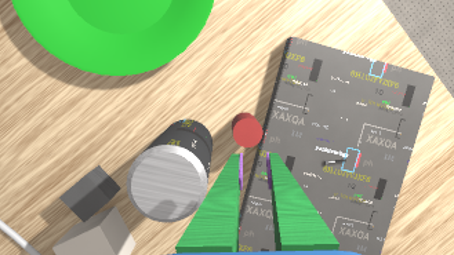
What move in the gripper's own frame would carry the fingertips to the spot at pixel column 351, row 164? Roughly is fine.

right by 10 centimetres, down by 10 centimetres, forward by 13 centimetres

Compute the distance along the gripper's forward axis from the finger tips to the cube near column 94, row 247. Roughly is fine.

approx. 7 centimetres

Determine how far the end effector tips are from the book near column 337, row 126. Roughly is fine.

approx. 18 centimetres

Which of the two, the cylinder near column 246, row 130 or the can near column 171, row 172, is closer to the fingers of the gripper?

the can

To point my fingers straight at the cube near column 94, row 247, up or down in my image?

down

